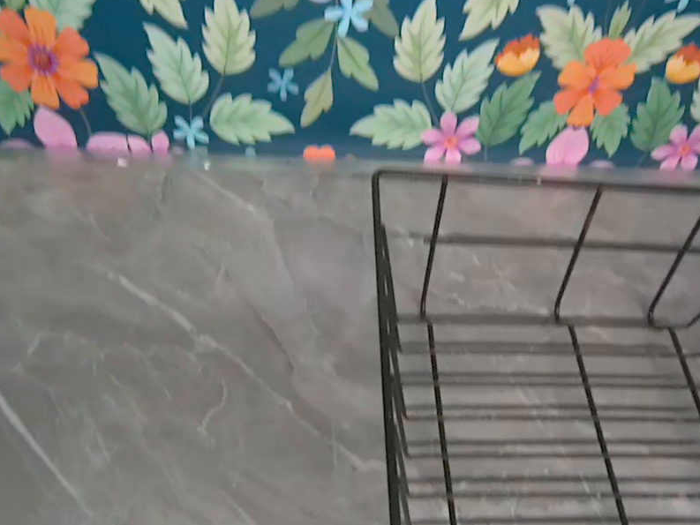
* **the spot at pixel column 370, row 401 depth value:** 16.7 inches.
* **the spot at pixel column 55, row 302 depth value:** 18.1 inches.
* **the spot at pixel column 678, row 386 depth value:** 17.6 inches.
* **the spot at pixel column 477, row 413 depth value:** 16.6 inches.
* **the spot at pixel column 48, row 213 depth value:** 20.2 inches.
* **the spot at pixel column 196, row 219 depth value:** 20.5 inches.
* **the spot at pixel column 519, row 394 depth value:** 17.1 inches.
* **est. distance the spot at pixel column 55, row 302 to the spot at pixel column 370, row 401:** 10.0 inches.
